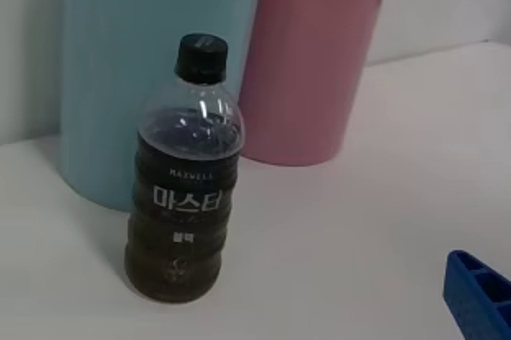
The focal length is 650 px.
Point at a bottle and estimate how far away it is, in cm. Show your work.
Position in the image: (189, 147)
Opposite edges: (136, 159), (236, 177)
Span in pixels = √((236 - 136)² + (177 - 159)²) = 102 px
Physical span ≈ 6.5 cm
Depth = focal length × physical span / span in pixels = 650 × 6.5 / 102 = 41.4 cm
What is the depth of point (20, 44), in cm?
57.0
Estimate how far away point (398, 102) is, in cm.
80.5
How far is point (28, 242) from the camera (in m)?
0.480
